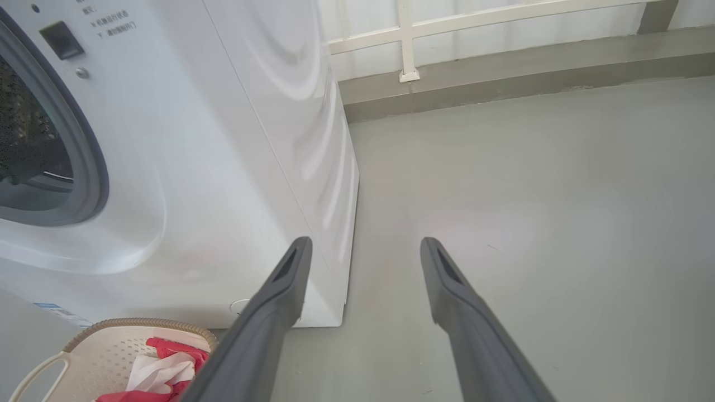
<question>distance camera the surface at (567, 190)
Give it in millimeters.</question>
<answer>Roughly 602 mm</answer>
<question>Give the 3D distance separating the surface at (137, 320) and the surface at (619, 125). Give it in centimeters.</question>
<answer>Roughly 117.3 cm</answer>
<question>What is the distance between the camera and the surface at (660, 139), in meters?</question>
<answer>Roughly 0.635 m</answer>
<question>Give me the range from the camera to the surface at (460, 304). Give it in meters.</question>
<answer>Roughly 0.075 m</answer>
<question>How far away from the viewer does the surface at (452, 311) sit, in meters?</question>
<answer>Roughly 0.077 m</answer>
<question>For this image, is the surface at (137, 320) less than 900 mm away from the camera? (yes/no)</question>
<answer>Yes</answer>
